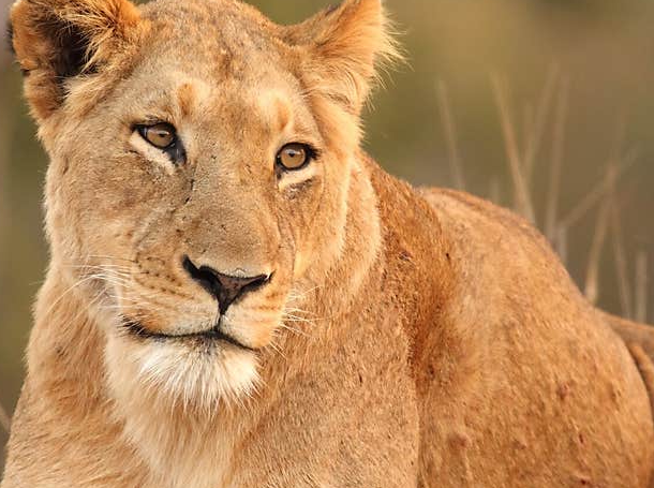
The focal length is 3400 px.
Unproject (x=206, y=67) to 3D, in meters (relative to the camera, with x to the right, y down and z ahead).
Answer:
(-0.32, -0.47, 9.05)

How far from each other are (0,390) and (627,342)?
2971cm

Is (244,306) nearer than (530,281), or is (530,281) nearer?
(244,306)

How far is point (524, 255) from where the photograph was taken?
11446 mm

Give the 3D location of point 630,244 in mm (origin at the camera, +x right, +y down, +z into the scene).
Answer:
(3977, 0, 44551)

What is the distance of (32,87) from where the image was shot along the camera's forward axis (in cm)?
943

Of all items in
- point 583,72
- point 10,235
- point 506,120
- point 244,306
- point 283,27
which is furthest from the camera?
point 583,72

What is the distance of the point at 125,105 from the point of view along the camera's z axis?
9087 mm

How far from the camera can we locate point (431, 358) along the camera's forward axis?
1022 cm

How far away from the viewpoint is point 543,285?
37.2 feet

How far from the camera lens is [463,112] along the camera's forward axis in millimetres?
41175

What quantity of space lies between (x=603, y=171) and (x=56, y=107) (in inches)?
364

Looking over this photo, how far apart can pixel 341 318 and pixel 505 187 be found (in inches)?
1063

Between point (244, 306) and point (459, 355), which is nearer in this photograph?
point (244, 306)

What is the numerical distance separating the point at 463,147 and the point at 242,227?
35122mm

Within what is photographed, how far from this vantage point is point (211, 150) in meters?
8.81

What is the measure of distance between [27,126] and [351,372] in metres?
30.5

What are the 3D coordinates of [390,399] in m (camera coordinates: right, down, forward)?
(0.18, 0.44, 9.54)

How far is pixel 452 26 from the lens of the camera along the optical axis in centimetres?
4033

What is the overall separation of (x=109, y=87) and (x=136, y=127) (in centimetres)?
30

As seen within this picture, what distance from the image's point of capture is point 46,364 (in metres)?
9.69

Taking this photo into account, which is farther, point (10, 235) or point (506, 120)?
point (10, 235)

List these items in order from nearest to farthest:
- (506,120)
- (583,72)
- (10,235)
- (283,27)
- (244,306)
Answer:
1. (244,306)
2. (283,27)
3. (506,120)
4. (10,235)
5. (583,72)
